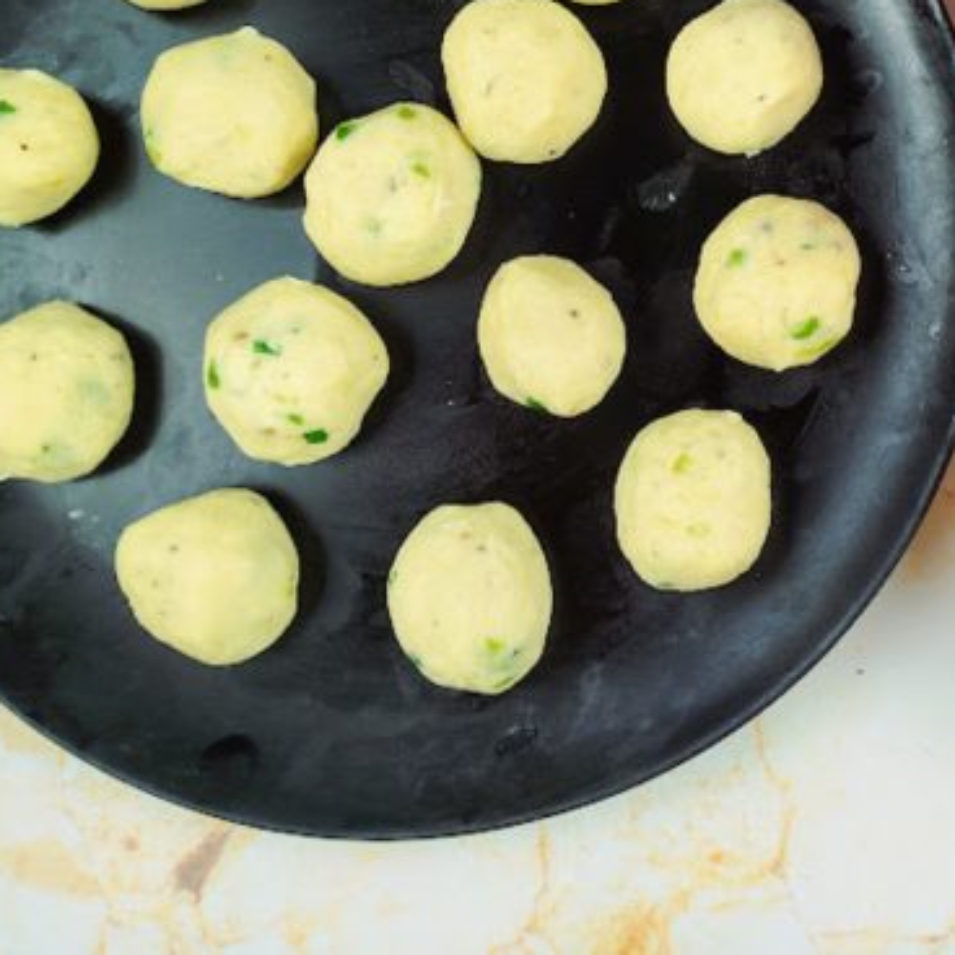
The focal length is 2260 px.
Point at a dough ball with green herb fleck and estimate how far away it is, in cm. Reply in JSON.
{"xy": [291, 372], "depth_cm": 51.3}
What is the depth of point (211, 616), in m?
0.51
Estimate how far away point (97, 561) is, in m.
0.54
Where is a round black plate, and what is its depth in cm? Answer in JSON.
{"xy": [434, 408], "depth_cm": 54.4}
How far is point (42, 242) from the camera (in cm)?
54.5
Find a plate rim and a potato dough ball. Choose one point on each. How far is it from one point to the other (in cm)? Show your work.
Plate rim: pixel (883, 559), depth: about 52.5 cm
Potato dough ball: pixel (471, 598), depth: about 51.1 cm
Gap in the image plane: about 9.5 cm
Depth gap = 52.5 - 51.1 = 1.4 cm
Total distance = sqrt(gap in the image plane^2 + depth gap^2) = sqrt(9.5^2 + 1.4^2) = 9.6 cm
